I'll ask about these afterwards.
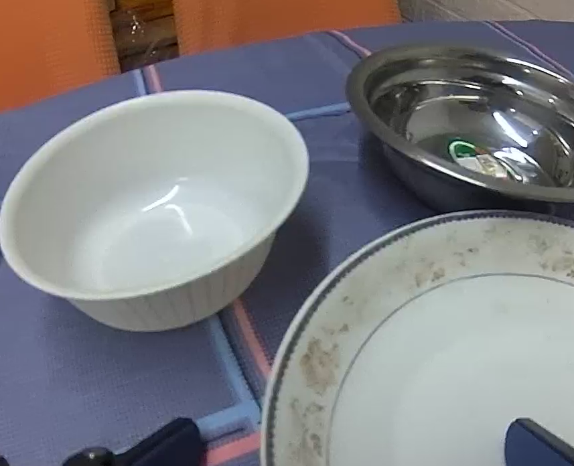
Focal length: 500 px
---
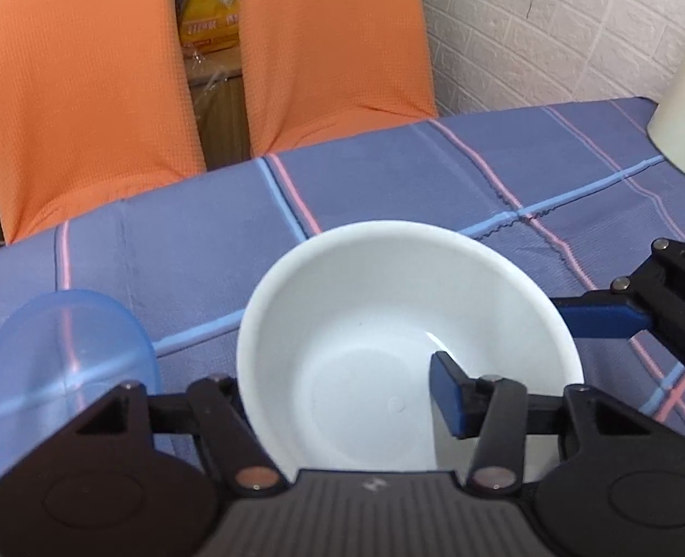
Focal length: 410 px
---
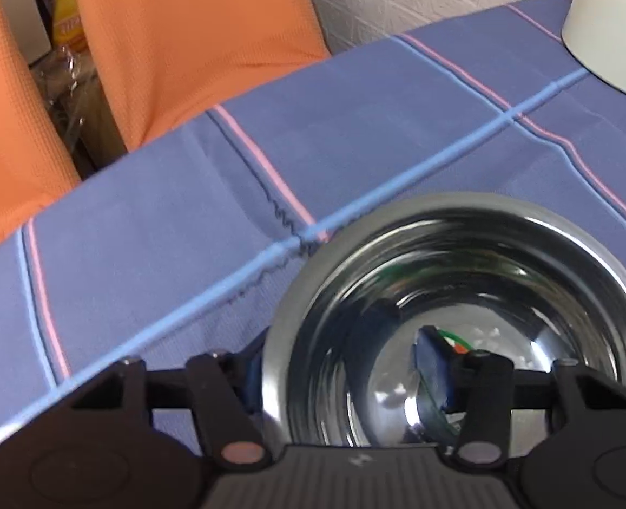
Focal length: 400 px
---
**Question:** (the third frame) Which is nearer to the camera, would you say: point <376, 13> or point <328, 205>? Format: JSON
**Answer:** {"value": "point <328, 205>"}

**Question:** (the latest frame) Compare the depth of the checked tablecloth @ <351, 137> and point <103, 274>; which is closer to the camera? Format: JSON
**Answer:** {"value": "point <103, 274>"}

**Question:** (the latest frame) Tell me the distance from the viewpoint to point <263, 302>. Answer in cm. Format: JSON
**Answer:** {"value_cm": 17.7}

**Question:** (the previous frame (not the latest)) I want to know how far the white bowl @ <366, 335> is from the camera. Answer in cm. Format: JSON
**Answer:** {"value_cm": 15.2}

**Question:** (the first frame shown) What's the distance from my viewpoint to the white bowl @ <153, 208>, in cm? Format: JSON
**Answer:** {"value_cm": 21.9}

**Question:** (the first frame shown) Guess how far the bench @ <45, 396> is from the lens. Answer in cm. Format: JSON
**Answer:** {"value_cm": 16.2}

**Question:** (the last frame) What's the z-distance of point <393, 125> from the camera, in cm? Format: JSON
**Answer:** {"value_cm": 22.9}

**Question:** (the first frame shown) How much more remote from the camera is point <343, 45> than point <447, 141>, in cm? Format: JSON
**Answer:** {"value_cm": 11.1}

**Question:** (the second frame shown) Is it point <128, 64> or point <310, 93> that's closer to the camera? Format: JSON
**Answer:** {"value": "point <128, 64>"}

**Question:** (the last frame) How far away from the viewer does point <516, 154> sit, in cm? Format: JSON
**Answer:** {"value_cm": 21.3}

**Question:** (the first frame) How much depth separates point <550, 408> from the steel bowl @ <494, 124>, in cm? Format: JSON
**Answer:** {"value_cm": 9.8}

